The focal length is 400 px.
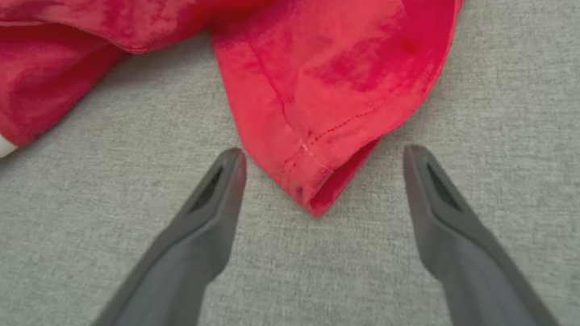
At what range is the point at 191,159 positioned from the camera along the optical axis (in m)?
0.168

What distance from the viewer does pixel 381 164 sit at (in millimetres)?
138

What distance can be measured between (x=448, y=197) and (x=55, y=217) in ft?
0.541

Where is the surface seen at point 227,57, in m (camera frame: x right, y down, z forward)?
(-0.029, -0.049, 0.181)

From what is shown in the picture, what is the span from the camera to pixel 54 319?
15.1 centimetres

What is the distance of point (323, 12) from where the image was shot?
0.507 feet

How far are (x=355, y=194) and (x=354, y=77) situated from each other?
0.139 feet

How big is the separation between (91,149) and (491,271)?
0.182 meters

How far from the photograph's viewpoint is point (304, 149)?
128mm

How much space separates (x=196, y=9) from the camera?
175 mm

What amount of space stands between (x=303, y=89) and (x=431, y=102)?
0.048 m

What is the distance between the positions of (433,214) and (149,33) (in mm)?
153

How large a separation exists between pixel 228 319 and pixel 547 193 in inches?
4.09

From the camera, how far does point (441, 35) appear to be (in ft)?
0.456

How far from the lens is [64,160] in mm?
196

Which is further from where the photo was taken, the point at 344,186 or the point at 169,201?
the point at 169,201

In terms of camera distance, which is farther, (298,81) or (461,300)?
(298,81)

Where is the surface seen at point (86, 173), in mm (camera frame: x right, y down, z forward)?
(-93, 4, 186)

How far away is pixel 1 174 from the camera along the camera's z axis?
0.209 meters

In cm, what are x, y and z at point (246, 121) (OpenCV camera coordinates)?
(-1.7, -1.7, 15.8)

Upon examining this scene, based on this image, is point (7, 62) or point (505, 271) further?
point (7, 62)

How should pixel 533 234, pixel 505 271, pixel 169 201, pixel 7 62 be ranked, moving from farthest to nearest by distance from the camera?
pixel 7 62 > pixel 169 201 > pixel 533 234 > pixel 505 271

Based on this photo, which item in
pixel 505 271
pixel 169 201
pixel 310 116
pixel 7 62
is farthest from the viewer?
pixel 7 62
